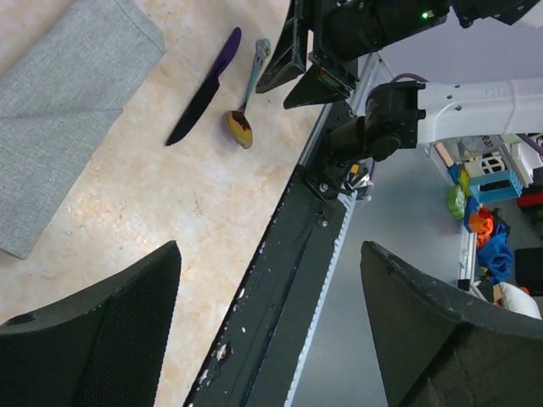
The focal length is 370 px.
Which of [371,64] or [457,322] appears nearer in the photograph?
[457,322]

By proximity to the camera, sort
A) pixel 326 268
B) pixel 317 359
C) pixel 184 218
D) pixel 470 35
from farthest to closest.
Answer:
1. pixel 470 35
2. pixel 326 268
3. pixel 317 359
4. pixel 184 218

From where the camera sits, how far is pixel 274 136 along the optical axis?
0.505 metres

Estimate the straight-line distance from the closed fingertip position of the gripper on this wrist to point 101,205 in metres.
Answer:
0.237

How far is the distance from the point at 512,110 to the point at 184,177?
1.254 feet

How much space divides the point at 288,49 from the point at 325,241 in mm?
264

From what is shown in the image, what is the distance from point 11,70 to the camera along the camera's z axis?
28.2 cm

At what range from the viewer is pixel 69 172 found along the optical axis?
295 mm

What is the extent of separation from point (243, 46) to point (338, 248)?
31.7 cm

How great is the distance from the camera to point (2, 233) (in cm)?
25.2

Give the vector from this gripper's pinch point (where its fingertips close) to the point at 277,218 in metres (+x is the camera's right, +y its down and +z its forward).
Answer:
(0.007, 0.000, 0.325)

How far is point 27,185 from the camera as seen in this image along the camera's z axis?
0.272m

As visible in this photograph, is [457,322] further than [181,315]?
No

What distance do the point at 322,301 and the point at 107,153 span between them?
0.328 m

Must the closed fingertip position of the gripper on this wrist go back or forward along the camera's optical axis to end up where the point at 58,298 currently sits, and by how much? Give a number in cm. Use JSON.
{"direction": "forward", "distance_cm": 14.3}

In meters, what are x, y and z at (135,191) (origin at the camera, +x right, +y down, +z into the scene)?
(-0.132, -0.012, 0.353)

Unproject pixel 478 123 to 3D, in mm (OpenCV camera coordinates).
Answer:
(251, -98, 443)

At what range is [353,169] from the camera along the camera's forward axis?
1.950 ft

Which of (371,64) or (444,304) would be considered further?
(371,64)

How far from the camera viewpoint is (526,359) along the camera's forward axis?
5.3 centimetres

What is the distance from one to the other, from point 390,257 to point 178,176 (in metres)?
0.304

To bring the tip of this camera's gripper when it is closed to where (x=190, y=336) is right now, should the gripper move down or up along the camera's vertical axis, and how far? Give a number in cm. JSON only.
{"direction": "down", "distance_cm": 11.3}

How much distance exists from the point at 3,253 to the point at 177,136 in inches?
7.58

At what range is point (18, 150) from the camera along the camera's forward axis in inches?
10.59

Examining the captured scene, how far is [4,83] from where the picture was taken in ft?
0.897

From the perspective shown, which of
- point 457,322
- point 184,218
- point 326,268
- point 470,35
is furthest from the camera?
point 470,35

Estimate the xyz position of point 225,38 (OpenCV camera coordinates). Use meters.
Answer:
(-0.061, -0.215, 0.476)
